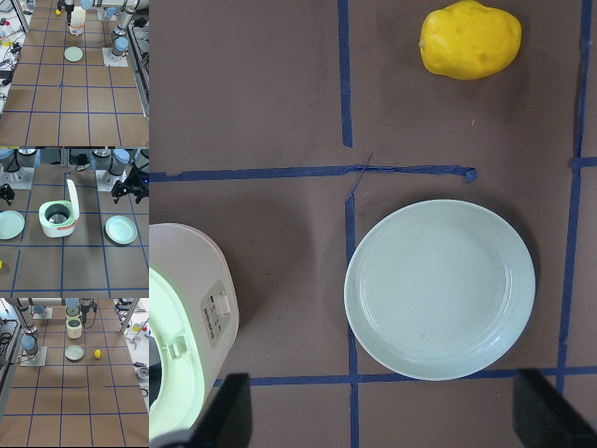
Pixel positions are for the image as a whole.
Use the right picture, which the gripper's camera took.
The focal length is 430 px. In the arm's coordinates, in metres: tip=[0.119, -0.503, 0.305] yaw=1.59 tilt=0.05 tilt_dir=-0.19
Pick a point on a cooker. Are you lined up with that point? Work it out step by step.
Cooker: pixel (186, 280)
Where the gripper would land: (362, 243)
Gap right in the image: about -0.140 m
Gap up in the image: about -0.008 m
Image right, in the arm's axes = (cos(yaw), sin(yaw)) = (cos(1.59), sin(1.59)) = (-0.019, 1.000)
Image up, in the arm's axes = (-sin(yaw), cos(yaw)) = (-1.000, -0.019)
Move = gap right * image right + gap up * image up = -0.140 * (-0.019, 1.000) + (-0.008) * (-1.000, -0.019) = (0.011, -0.140) m
New position = tip + move = (0.119, -0.503) + (0.011, -0.140) = (0.130, -0.643) m
Length of the move = sqrt(0.011^2 + (-0.140)^2) = 0.140 m
Lined up (within 0.02 m)? 0.140 >= 0.02, so no
